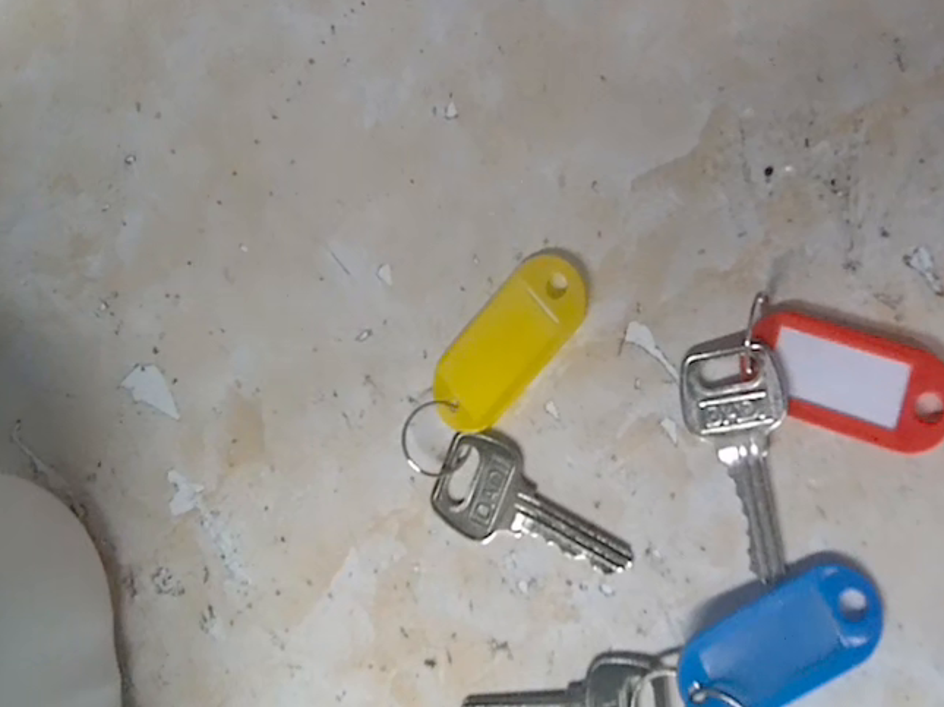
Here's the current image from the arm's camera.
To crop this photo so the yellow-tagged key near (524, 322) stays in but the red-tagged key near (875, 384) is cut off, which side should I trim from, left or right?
right
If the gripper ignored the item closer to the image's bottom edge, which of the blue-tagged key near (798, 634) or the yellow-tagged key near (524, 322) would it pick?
the yellow-tagged key
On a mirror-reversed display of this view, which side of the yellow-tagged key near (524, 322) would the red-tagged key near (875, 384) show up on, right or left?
left
